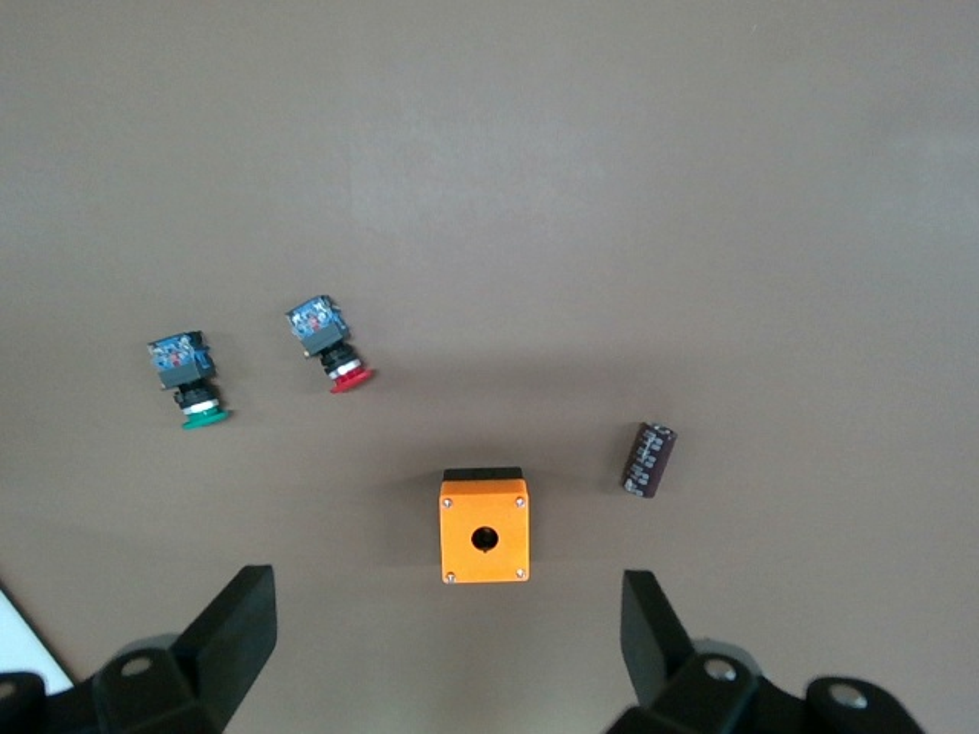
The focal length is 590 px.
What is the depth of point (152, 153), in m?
0.476
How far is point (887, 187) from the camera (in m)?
0.499
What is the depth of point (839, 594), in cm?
57.4
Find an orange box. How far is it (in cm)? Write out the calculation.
Location: (484, 503)
Opposite edges: (483, 468), (485, 581)
Size in pixels = √((485 - 483)² + (581 - 468)²) = 113 px
Physical size ≈ 9.4 cm
Depth = focal length · physical size / size in pixels = 590 · 9.4 / 113 = 49.1 cm
